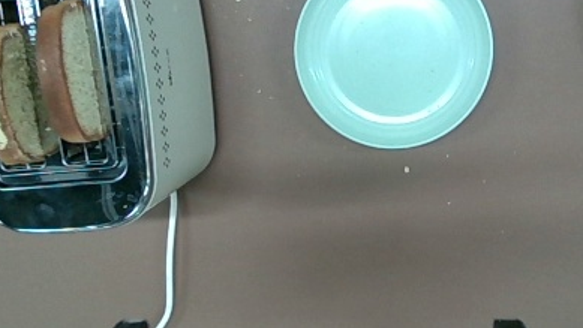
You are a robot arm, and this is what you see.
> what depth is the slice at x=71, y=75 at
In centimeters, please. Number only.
40.9
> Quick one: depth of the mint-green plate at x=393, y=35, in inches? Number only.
23.5
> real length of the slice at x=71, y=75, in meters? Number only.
0.100
